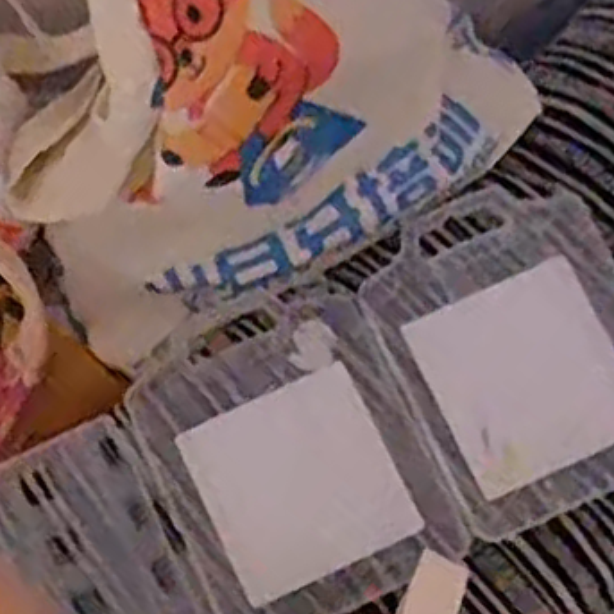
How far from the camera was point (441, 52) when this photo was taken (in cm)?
71.7

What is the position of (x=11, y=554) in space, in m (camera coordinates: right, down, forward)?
(-0.178, 0.149, 0.644)

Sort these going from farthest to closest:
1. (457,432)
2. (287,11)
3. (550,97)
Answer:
(550,97) > (457,432) > (287,11)

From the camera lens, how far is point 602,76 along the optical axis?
2.436ft

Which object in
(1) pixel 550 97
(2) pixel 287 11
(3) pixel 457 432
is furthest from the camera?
(1) pixel 550 97

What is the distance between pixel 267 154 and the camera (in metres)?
0.65

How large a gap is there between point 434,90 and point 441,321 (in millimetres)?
140

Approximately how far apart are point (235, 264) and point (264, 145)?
86mm

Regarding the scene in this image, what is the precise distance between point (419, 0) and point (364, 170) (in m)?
0.13

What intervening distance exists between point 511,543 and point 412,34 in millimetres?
314

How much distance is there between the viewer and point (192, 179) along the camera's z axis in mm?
665

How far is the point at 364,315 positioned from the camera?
0.68 m

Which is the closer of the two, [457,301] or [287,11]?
[287,11]

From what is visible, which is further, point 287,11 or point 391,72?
point 391,72

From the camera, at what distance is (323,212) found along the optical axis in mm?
680

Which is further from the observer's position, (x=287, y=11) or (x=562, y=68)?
(x=562, y=68)

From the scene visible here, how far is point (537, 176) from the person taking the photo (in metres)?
0.72

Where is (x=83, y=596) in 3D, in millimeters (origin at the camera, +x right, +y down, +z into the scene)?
(-133, 173, 638)

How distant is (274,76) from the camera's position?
0.61m

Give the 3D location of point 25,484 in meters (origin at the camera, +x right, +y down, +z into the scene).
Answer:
(-0.171, 0.108, 0.654)

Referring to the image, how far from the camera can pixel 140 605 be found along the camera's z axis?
635 mm

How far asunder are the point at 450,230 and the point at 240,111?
0.17 meters

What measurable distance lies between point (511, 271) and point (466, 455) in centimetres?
12.0
